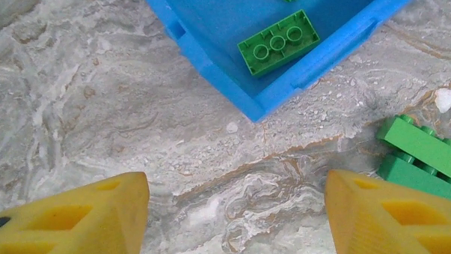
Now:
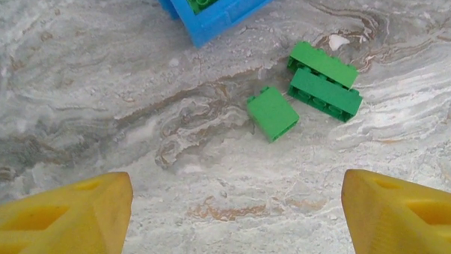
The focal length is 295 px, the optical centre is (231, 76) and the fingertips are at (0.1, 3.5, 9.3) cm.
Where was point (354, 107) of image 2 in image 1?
out of view
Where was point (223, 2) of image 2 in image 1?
[292, 74]
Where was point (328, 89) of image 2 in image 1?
[439, 188]
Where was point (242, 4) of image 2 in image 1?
[317, 69]
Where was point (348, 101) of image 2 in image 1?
out of view
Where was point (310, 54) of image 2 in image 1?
[412, 137]
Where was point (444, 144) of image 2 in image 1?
out of view
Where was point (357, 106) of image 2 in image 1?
out of view
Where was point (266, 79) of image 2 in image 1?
[348, 153]
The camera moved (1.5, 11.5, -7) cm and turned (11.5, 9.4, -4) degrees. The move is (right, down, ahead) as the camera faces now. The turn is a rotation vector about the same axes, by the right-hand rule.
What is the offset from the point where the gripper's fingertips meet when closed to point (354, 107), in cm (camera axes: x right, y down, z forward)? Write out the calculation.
In image 1: out of view, so can't triangulate
Depth by eye ~ 26.0 cm
Right of the camera = (x - centre x) * depth / focal length = (354 - 231) * 26.0 / 295 = 10.8 cm
Down from the camera = (y - centre y) * depth / focal length = (107 - 76) * 26.0 / 295 = 2.7 cm
Offset = (right, down, depth) - fingertips = (10.8, 2.7, 26.0) - (0.1, 3.5, 9.3) = (10.7, -0.8, 16.7) cm
Is that point where the fingertips would close? no
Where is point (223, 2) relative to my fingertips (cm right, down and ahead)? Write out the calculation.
In image 1: (292, 74)
Lens distortion: small
Without the rotation = (292, 74) rotated by (-11.5, -9.4, 4) degrees = (241, 136)
Disparity in y = 136 - 2 = 134 px
Pixels from centre = 136 - 76 = 60 px
Depth = (focal length * move down - pixels from centre * move ahead) / disparity = (295 * 11.5 - 60 * (-7)) / 134 = (3392.5 - (-420)) / 134 = 3812.5 / 134 = 28.5 cm
Right of the camera = (x - centre x) * depth / focal length = (223 - 231) * 28.5 / 295 = -0.8 cm
Down from the camera = (y - centre y) * depth / focal length = (2 - 76) * 28.5 / 295 = -7.1 cm
Offset = (right, down, depth) - fingertips = (-0.8, -7.1, 28.5) - (0.1, 3.5, 9.3) = (-0.9, -10.6, 19.2) cm
Is that point where the fingertips would close? no
